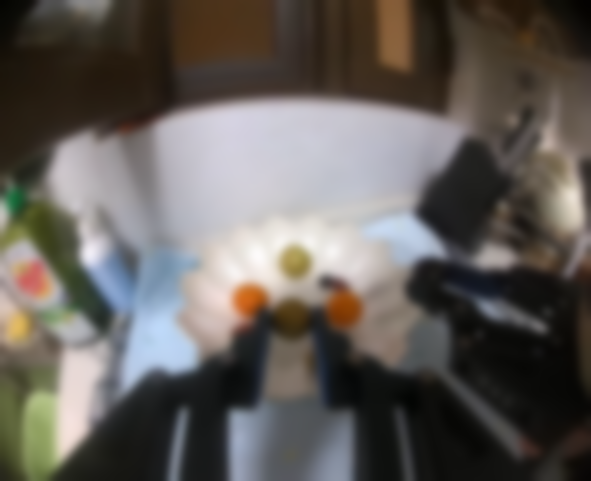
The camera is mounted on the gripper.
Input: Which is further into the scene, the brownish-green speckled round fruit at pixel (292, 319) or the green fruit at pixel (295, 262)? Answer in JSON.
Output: {"result": "green fruit"}
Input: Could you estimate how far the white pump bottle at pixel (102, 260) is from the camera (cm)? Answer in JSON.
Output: {"result_cm": 22.9}
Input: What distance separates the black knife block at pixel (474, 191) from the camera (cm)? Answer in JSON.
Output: {"result_cm": 33.4}
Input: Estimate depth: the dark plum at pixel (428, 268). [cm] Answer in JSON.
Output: {"result_cm": 14.0}
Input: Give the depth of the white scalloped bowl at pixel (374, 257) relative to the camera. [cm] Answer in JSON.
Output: {"result_cm": 32.6}
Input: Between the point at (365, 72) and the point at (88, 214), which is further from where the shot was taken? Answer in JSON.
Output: {"result": "point at (365, 72)"}
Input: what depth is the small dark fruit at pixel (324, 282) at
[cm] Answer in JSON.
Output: {"result_cm": 33.2}
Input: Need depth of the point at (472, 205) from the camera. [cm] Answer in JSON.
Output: {"result_cm": 34.5}
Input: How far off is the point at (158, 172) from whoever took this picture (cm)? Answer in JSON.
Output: {"result_cm": 27.5}
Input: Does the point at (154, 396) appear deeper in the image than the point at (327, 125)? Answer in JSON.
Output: {"result": false}
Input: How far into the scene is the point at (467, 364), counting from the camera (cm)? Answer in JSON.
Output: {"result_cm": 6.7}
